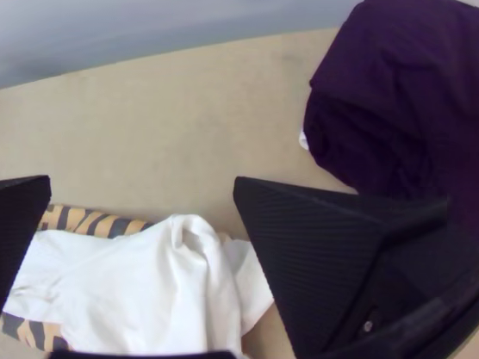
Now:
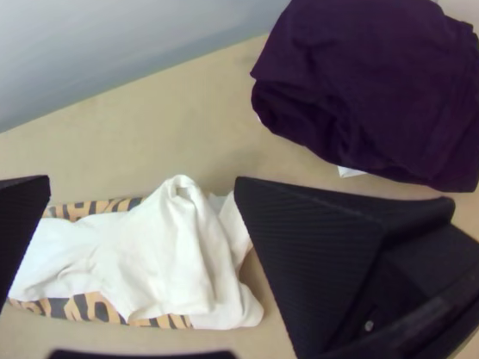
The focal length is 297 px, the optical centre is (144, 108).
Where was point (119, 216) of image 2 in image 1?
[97, 245]
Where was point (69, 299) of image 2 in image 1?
[24, 320]
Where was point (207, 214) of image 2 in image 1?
[222, 277]
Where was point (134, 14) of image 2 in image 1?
out of view
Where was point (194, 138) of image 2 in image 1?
[209, 150]
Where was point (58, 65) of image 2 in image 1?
[49, 27]
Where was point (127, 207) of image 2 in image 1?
[109, 232]
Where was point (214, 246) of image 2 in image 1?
[223, 315]
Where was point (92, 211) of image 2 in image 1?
[62, 220]
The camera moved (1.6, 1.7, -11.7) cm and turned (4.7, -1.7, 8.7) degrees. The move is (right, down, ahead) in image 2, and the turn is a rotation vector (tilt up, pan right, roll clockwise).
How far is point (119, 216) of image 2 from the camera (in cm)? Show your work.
Same point in image 1: (97, 245)
Lens distortion: too large to triangulate
Estimated depth ~ 37.6 cm
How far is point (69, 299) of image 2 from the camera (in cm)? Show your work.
Same point in image 1: (24, 320)
Lens distortion: too large to triangulate
Estimated depth ~ 38.2 cm
